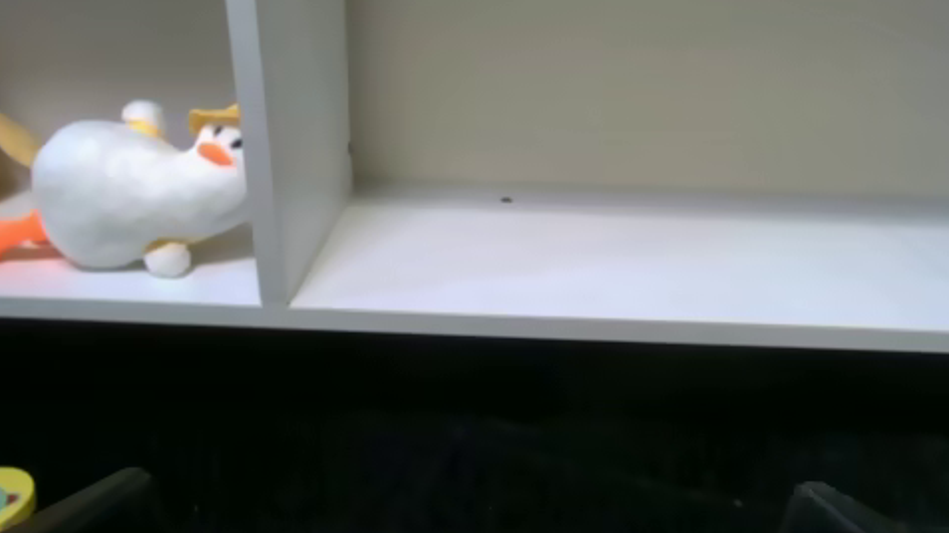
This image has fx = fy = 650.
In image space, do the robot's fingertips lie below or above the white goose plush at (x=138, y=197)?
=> Below.
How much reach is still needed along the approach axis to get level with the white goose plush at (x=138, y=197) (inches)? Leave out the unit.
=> 9.0
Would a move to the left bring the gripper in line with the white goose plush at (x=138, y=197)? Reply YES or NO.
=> YES.
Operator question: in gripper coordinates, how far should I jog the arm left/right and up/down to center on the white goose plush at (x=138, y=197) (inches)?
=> left: 6.7, down: 1.6
